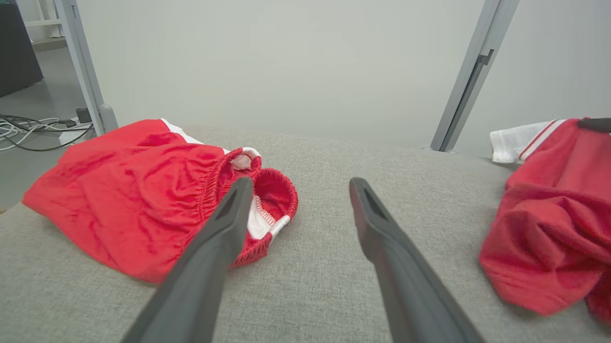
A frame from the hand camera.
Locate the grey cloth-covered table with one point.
(309, 257)
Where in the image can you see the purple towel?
Not visible.
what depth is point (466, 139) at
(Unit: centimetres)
67.4
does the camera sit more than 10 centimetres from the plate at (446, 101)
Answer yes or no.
No plate in this image.
